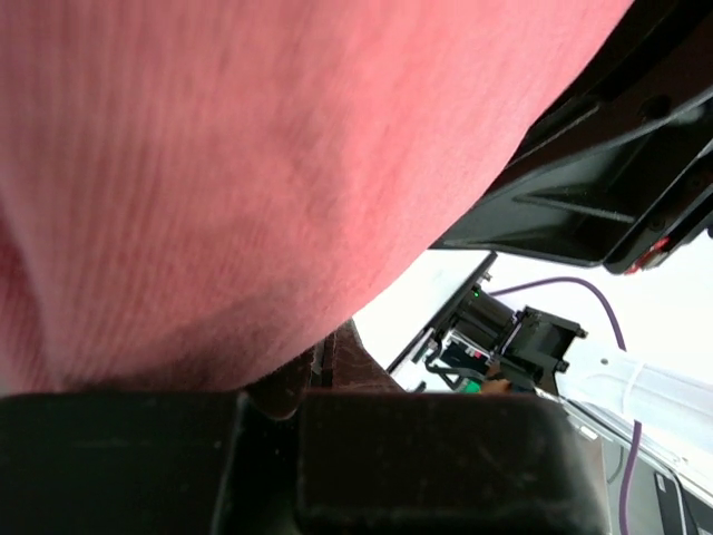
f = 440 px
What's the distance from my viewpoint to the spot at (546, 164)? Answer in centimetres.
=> 14.6
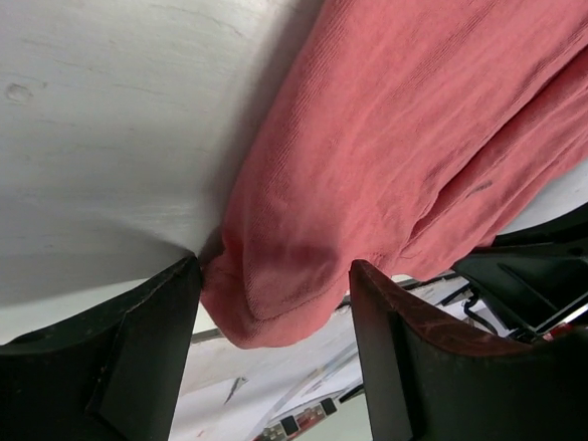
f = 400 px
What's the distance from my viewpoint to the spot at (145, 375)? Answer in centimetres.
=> 9.2
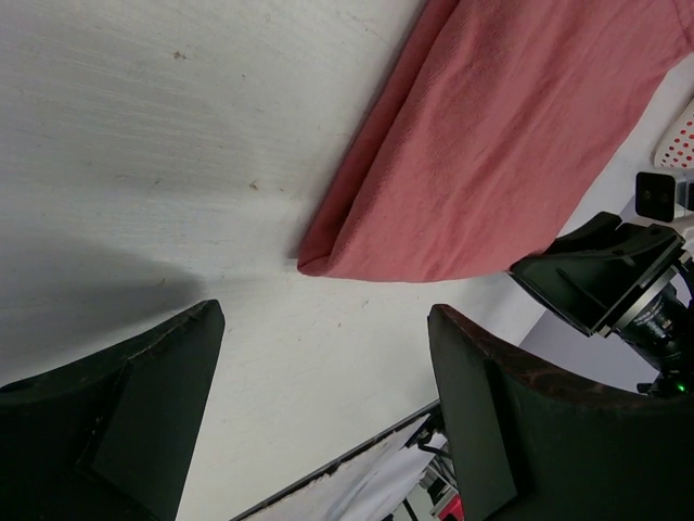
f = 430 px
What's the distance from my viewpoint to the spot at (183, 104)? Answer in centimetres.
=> 11.0
